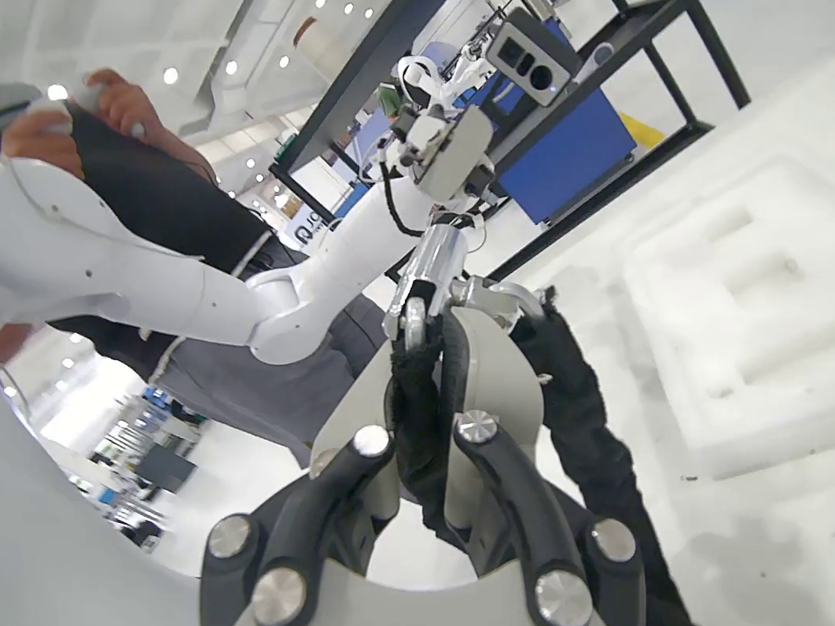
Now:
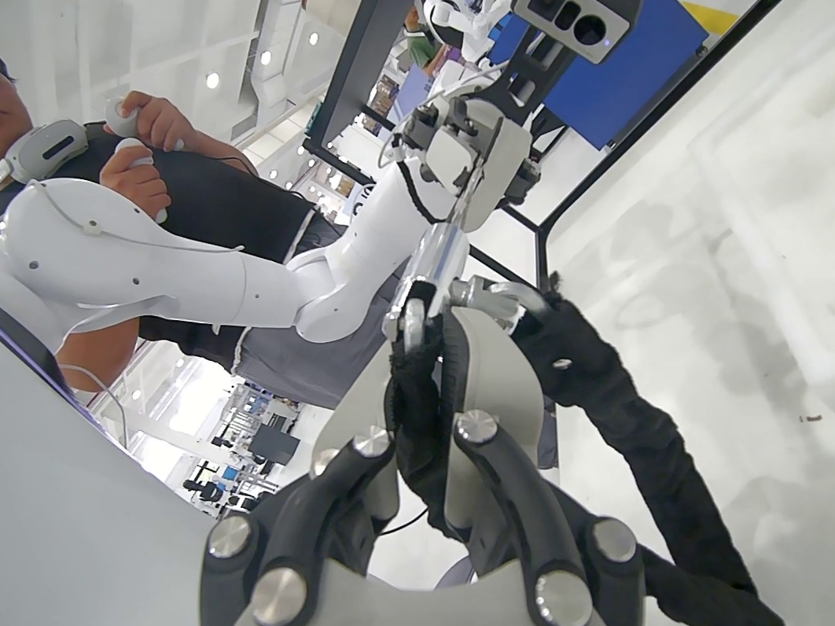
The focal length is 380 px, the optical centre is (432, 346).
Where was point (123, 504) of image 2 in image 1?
[42, 513]
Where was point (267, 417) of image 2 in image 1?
[162, 437]
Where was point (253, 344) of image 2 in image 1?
[184, 356]
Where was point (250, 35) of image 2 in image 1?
[219, 43]
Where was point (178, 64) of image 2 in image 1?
[135, 52]
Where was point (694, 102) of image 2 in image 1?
[621, 208]
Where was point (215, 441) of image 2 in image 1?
[93, 457]
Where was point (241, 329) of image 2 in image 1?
[172, 339]
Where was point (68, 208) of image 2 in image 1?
[32, 190]
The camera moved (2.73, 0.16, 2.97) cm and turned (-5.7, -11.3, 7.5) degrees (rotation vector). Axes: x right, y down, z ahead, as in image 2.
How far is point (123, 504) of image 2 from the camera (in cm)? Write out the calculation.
Match in image 1: (42, 513)
Lens distortion: too large to triangulate
Depth ≈ 25.3 cm
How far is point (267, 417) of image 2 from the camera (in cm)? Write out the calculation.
Match in image 1: (162, 437)
Lens distortion: small
With the camera's turn undone = (162, 437) rotated by (5.7, 11.3, -7.5) degrees = (276, 416)
Parallax in x = 276 − 267 = 9 px, too small to triangulate
Depth ≈ 389.8 cm
